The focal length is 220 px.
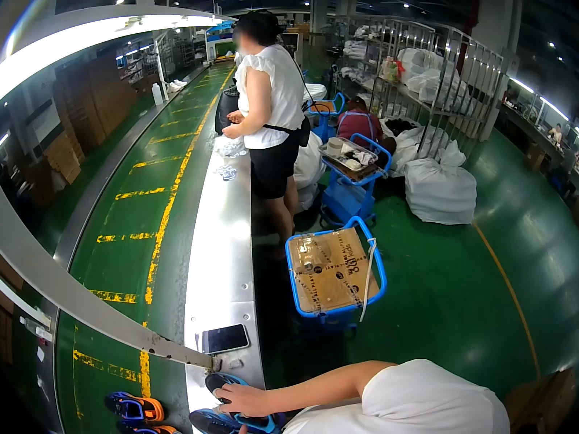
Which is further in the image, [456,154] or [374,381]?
[456,154]

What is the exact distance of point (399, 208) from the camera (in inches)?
73.59

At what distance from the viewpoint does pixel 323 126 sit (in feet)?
6.39

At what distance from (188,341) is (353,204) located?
133.8 cm

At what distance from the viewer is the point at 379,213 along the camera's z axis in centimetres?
188.2

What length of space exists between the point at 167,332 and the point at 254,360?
306mm

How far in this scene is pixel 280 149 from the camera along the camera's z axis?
102.4 cm

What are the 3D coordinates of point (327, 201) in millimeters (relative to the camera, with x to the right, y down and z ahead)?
(299, -124, 1735)

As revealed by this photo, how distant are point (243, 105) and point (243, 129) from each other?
11.3 centimetres

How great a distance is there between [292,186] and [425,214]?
47.78 inches

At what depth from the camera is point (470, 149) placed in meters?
1.77

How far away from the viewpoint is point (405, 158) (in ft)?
5.68

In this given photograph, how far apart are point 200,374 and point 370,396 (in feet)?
1.72

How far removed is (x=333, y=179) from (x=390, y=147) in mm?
659

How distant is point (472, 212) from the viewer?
62.85 inches

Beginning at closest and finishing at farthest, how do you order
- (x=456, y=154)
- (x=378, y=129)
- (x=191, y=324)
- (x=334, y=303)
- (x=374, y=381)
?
(x=374, y=381)
(x=191, y=324)
(x=334, y=303)
(x=456, y=154)
(x=378, y=129)

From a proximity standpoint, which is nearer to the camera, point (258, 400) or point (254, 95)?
point (258, 400)

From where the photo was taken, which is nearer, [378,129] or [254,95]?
[254,95]

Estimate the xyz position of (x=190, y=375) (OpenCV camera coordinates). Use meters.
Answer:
(-0.300, 0.467, 0.486)

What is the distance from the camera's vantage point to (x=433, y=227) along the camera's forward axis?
180.6cm

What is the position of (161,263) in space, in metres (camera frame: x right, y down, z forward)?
(-0.503, 0.184, 0.756)

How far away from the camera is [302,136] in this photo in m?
1.08

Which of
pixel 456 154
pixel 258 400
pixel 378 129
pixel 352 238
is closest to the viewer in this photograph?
pixel 258 400
